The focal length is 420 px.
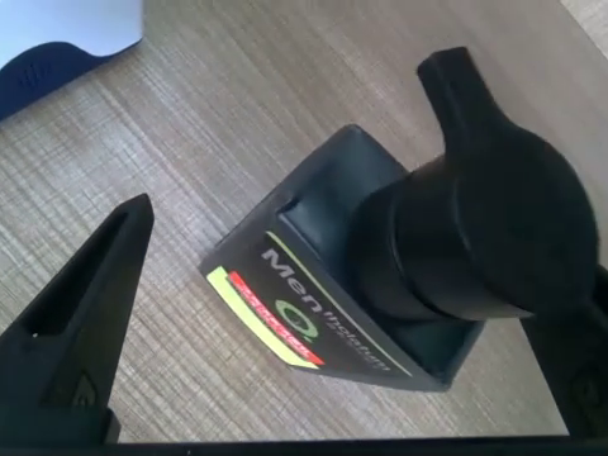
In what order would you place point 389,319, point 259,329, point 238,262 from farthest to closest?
point 259,329 → point 238,262 → point 389,319

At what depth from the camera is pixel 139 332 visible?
15.8cm

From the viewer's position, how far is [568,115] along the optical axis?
30.3 cm

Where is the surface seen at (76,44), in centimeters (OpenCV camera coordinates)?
(-8.6, -6.9, 15.1)

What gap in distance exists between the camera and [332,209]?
3.50 inches

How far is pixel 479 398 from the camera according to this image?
214 mm

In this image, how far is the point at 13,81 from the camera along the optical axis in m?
0.141

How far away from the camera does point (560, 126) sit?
29.7cm

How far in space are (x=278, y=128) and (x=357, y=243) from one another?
133 mm

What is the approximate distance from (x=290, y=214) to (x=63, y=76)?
0.135m

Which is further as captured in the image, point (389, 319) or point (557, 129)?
point (557, 129)

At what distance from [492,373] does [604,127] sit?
0.217 metres

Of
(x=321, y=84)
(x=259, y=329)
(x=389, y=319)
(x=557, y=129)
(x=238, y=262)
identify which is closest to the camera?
(x=389, y=319)

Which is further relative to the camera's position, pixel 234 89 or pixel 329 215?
pixel 234 89

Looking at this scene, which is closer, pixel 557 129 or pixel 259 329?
pixel 259 329

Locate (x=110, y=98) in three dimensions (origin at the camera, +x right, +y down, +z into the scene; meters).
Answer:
(-0.084, -0.057, 0.175)

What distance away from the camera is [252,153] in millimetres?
196

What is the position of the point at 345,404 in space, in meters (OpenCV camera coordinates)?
(0.018, 0.078, 0.184)

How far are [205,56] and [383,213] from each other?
15.8 centimetres

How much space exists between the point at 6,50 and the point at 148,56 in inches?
2.68

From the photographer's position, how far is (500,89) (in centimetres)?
28.2

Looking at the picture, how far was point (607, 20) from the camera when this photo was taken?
1.085ft

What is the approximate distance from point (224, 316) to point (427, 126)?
0.160 metres
